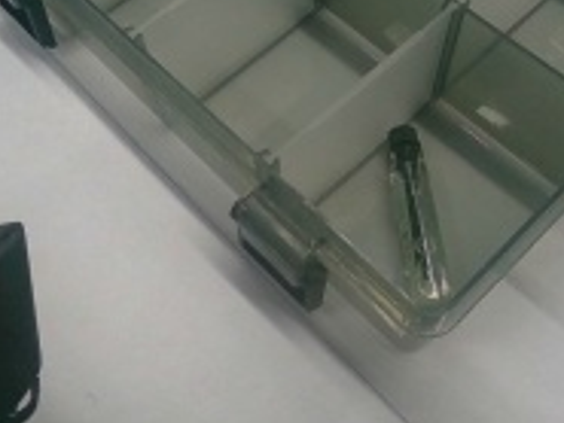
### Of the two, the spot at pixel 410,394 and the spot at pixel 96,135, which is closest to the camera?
Looking at the spot at pixel 410,394 and the spot at pixel 96,135, what sits nearer the lens is the spot at pixel 410,394.

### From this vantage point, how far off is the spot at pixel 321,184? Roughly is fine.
The camera sees the spot at pixel 321,184 at a depth of 18 centimetres.

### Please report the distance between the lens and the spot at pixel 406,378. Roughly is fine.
The image puts the spot at pixel 406,378 at a depth of 16 centimetres.

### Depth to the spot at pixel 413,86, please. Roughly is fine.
The distance from the camera to the spot at pixel 413,86 is 17 centimetres.

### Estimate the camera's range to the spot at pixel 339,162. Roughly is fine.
Relative to the camera, the spot at pixel 339,162 sits at a depth of 17 centimetres.

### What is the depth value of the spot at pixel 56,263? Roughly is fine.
Looking through the camera, the spot at pixel 56,263 is about 18 centimetres away.

